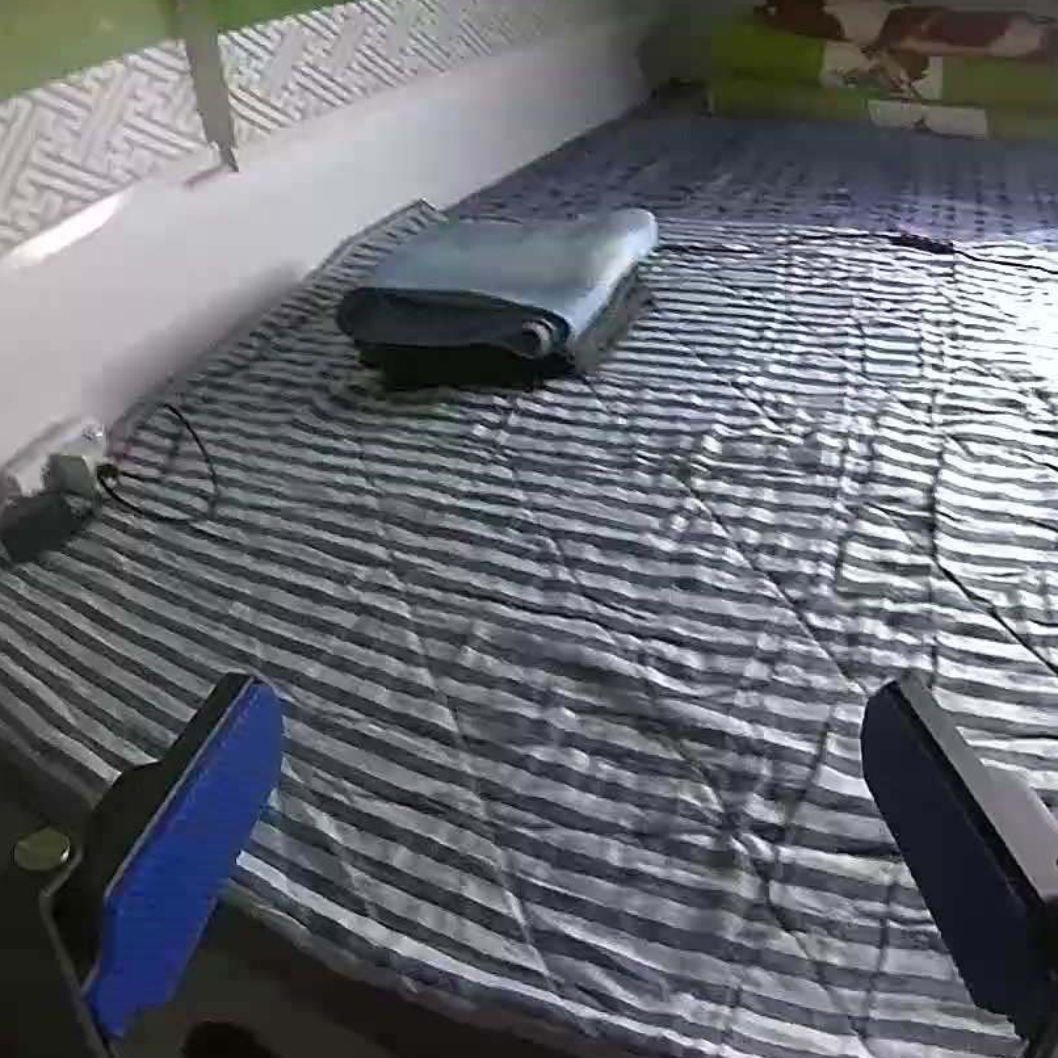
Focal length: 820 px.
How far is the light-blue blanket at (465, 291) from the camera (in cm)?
77.1
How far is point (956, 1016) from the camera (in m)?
0.256
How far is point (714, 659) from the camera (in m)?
0.449
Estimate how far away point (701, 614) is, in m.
0.480
